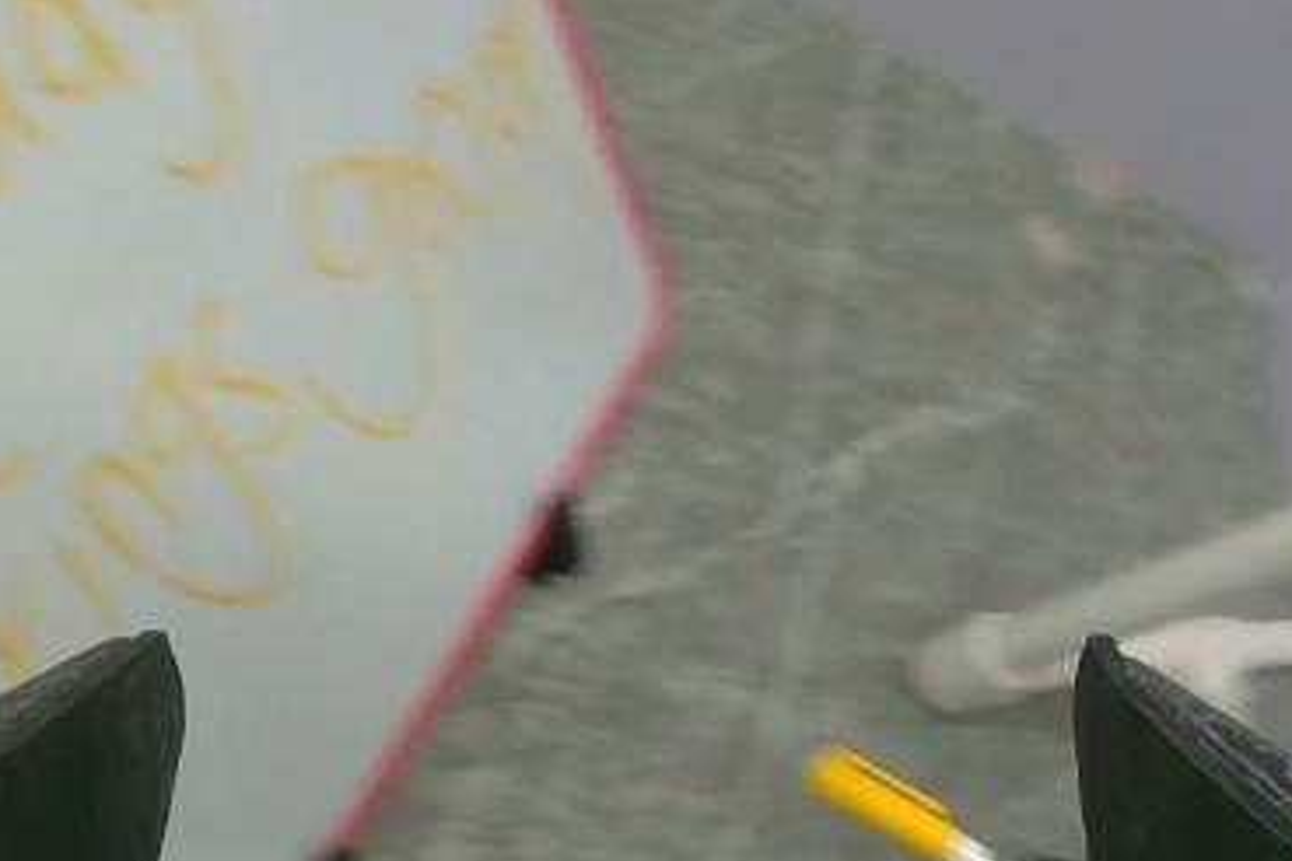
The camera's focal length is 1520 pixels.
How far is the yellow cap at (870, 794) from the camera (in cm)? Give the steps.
Physical size ~ 4.0 cm
Opposite edges: (814, 763), (955, 842)
Apparent size = sqrt((955 - 814)**2 + (842 - 763)**2) = 162 px
Depth = focal length * physical size / apparent size = 1520 * 4.0 / 162 = 37.5 cm
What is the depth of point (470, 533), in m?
0.488
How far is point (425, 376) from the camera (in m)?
0.464
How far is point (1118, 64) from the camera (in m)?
0.841
